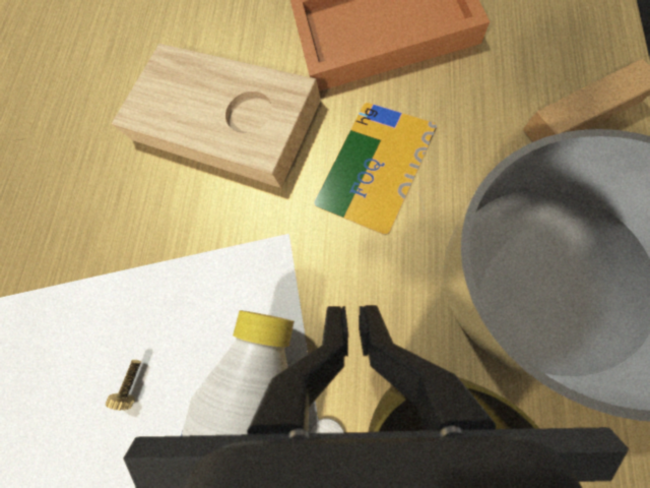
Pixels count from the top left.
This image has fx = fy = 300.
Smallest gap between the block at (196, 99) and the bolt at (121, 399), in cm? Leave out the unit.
14
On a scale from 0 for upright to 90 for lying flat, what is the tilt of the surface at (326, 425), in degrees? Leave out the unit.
89
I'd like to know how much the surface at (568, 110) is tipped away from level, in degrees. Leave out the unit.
0
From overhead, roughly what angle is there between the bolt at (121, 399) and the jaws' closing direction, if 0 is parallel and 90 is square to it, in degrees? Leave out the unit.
73
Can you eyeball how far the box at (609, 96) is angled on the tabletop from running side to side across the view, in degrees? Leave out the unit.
26
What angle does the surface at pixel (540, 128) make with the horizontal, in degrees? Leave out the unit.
90
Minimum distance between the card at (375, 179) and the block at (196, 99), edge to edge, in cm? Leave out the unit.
3
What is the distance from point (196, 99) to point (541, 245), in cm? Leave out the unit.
24
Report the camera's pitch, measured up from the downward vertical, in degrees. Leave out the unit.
17
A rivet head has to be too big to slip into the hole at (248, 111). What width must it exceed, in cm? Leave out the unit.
3
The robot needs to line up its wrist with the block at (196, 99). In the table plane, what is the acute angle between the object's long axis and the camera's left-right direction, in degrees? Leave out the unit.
22
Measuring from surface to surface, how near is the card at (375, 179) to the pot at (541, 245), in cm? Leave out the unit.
3
